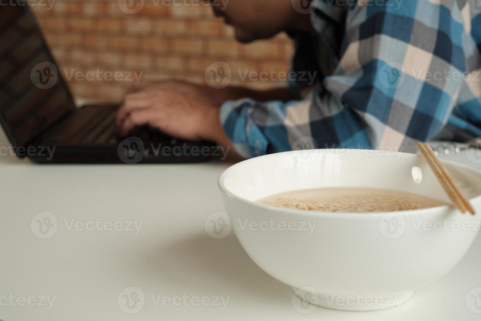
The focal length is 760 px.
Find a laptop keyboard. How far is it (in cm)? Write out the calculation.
Position in the image: (101, 132)
Endpoints: (81, 144), (115, 119)
Apparent span = sqrt((115 - 81)^2 + (144 - 119)^2) = 42 px
True span ≈ 5.8 cm
Depth = focal length * true span / apparent span = 760 * 5.8 / 42 = 105.0 cm
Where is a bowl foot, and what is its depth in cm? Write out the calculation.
Position in the image: (351, 300)
Endpoints: (293, 293), (410, 298)
Apparent span = sqrt((410 - 293)^2 + (298 - 293)^2) = 117 px
True span ≈ 8.6 cm
Depth = focal length * true span / apparent span = 760 * 8.6 / 117 = 55.9 cm
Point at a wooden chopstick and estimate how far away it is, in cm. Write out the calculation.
Position in the image: (445, 179)
Endpoints: (419, 142), (471, 214)
Apparent span = sqrt((471 - 419)^2 + (214 - 142)^2) = 89 px
True span ≈ 6.5 cm
Depth = focal length * true span / apparent span = 760 * 6.5 / 89 = 55.5 cm
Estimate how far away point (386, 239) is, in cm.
51.2
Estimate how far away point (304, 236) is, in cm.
51.9
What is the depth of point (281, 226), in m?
0.522
